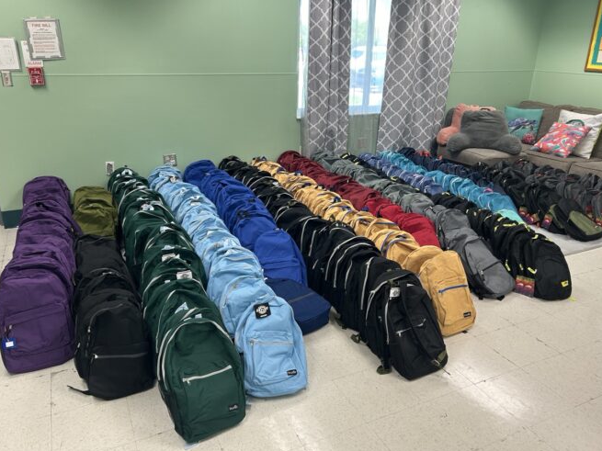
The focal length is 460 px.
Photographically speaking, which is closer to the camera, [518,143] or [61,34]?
[61,34]

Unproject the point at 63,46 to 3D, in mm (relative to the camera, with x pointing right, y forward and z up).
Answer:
(-1940, 3735, 1466)

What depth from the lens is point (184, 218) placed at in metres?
3.33

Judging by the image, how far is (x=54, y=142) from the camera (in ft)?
12.9

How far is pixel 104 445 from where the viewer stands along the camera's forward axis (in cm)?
190

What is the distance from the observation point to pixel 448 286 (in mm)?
2624

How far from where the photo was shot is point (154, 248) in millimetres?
2646

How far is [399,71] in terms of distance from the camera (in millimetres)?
5113

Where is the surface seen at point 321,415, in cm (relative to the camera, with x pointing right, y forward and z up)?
(9, 208, -87)

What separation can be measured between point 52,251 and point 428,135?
14.1 feet

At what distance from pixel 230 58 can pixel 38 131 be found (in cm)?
181

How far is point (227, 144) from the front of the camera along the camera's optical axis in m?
4.62

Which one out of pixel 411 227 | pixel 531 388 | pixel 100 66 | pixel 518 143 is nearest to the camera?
pixel 531 388

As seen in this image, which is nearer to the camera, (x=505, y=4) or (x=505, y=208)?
(x=505, y=208)

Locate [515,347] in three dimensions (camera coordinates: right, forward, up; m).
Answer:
(1.20, 2.57, -0.69)

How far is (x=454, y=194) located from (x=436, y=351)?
2.30 m

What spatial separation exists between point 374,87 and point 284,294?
331cm

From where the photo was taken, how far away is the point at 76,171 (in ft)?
13.5

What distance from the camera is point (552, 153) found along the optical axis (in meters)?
4.97

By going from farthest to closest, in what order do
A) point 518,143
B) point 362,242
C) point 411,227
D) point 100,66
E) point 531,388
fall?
point 518,143
point 100,66
point 411,227
point 362,242
point 531,388

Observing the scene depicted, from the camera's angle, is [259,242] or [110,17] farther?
[110,17]

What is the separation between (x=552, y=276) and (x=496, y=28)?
3.80 meters

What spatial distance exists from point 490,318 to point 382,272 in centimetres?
86
